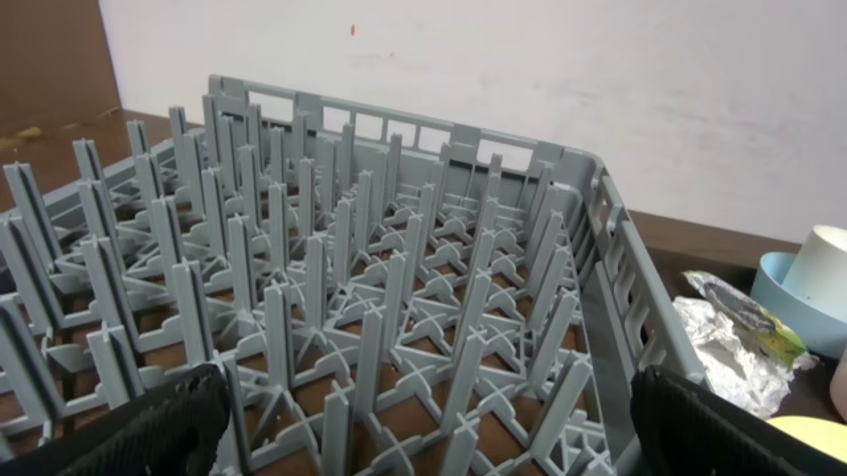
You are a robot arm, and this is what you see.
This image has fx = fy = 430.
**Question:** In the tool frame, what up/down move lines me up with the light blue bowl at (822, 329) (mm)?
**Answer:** For the arm to point straight at the light blue bowl at (822, 329), its up/down shift in gripper coordinates is 164 millimeters down.

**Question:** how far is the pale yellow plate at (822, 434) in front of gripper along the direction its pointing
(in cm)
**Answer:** 13.3 centimeters in the pointing direction.

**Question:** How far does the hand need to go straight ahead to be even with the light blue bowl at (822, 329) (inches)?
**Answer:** The light blue bowl at (822, 329): 9.1 inches.

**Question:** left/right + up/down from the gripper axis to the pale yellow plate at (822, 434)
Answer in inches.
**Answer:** Move the gripper 10.6 inches right and 6.9 inches down.

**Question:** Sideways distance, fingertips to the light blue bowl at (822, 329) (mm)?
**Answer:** It comes to 348 millimeters right.

